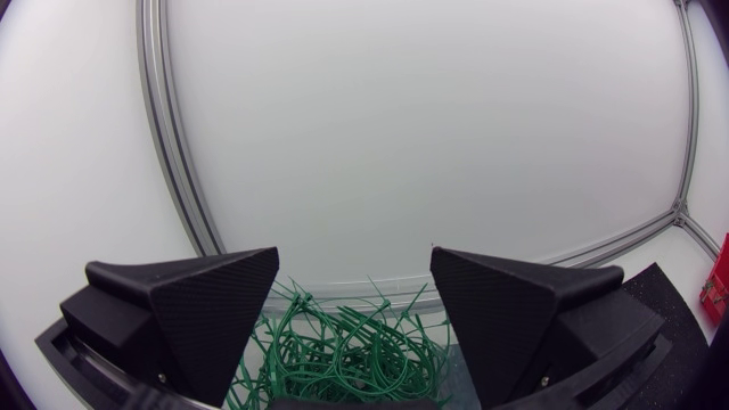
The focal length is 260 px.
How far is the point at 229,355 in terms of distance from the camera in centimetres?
6.3

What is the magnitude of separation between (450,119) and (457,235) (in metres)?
0.189

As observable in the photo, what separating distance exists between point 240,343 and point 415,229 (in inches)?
13.84

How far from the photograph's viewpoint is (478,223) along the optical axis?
385 millimetres

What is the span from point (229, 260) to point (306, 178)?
30.6cm

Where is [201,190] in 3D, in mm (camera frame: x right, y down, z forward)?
(-256, 9, 381)

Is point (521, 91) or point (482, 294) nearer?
point (482, 294)

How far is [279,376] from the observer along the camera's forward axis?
0.649ft

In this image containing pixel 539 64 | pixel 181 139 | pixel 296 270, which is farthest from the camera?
pixel 296 270

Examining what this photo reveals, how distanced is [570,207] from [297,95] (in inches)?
20.17

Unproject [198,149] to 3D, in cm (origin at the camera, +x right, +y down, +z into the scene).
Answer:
(-25.2, -5.8, 36.4)

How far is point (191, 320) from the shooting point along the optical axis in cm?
4.8

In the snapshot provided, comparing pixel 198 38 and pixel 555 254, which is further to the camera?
pixel 555 254

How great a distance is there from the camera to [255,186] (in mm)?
383

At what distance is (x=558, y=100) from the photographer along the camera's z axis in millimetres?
293

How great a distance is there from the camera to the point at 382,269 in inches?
16.95

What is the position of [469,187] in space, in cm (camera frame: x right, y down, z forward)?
(17.4, 0.3, 36.1)

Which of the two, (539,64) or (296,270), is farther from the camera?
(296,270)

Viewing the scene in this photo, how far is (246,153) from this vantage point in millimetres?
363

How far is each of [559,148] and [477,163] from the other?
16.2 centimetres

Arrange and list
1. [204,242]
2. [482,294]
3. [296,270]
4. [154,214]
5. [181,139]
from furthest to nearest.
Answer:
1. [296,270]
2. [204,242]
3. [181,139]
4. [154,214]
5. [482,294]

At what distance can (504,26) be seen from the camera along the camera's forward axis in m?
0.263

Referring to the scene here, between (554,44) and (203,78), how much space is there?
1.763 ft
